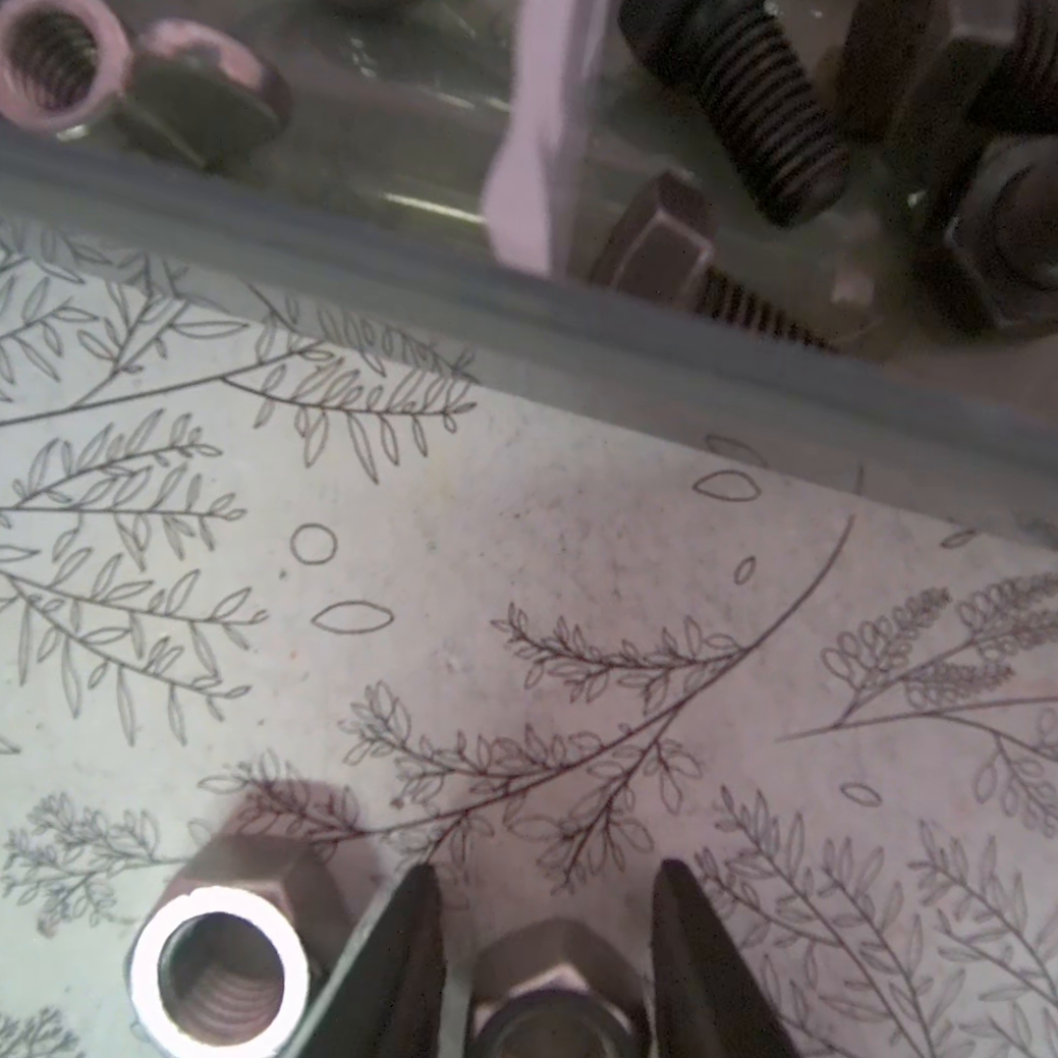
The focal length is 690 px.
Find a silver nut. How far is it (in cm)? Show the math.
Pixel: (235, 949)
Endpoints: (158, 903), (311, 995)
Span in pixels = sqrt((311 - 158)^2 + (995 - 903)^2) = 179 px
Physical span: about 2.3 cm
Distance = focal length * physical span / span in pixels = 690 * 2.3 / 179 = 8.9 cm
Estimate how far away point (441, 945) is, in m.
0.095
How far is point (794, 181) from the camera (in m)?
0.082
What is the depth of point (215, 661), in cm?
10.0
